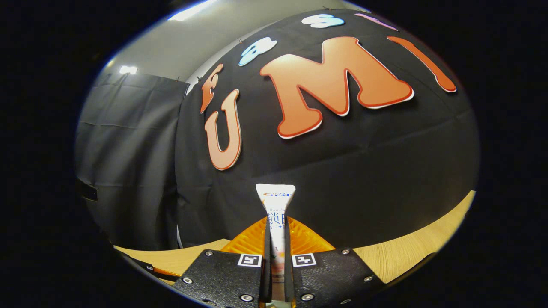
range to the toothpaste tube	0.13 m
